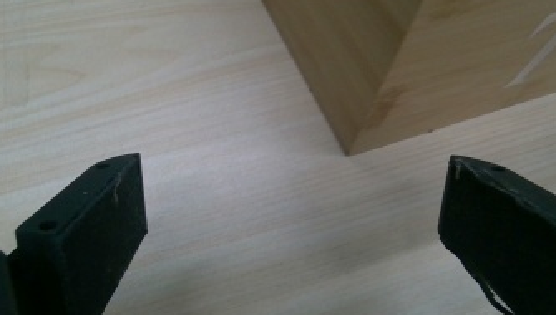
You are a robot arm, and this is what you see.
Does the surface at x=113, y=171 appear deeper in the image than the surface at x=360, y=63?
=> no
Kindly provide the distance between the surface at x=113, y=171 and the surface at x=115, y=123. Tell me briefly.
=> ~0.068 metres
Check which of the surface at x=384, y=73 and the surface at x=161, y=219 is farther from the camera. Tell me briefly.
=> The surface at x=161, y=219 is deeper.
